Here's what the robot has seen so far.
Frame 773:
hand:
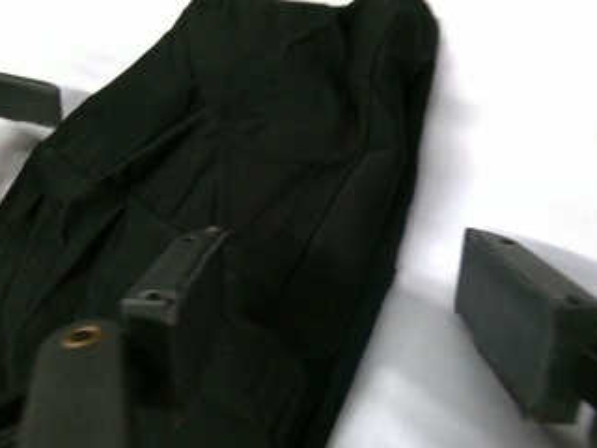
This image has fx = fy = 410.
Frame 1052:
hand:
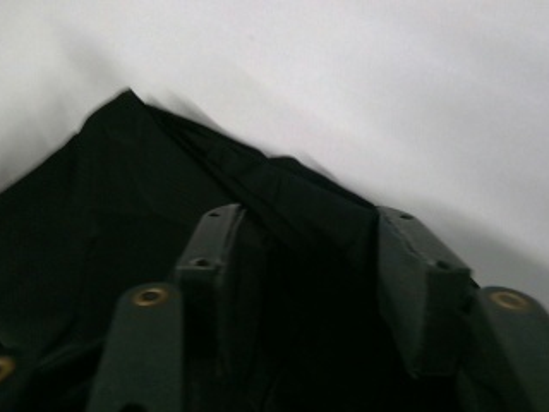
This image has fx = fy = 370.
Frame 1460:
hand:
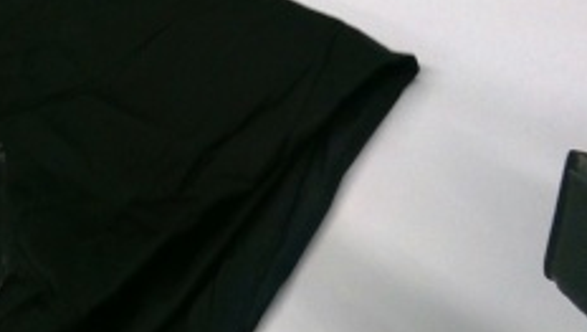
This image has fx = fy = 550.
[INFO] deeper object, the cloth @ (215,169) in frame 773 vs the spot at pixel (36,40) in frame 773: spot at pixel (36,40) in frame 773
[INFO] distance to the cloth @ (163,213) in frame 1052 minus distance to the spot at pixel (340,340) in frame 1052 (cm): 7.2
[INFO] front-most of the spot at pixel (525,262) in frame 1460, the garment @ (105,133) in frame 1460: spot at pixel (525,262) in frame 1460
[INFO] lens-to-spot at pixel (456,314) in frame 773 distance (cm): 10.8
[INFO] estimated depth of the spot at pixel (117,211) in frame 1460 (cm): 19.9
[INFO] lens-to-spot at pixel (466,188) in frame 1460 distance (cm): 18.1
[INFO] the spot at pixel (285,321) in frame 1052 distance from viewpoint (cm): 11.2
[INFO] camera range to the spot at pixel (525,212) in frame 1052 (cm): 10.8
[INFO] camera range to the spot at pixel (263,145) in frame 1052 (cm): 16.3
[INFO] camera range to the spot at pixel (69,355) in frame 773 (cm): 6.2
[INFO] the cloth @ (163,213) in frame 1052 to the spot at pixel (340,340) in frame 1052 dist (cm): 10.5
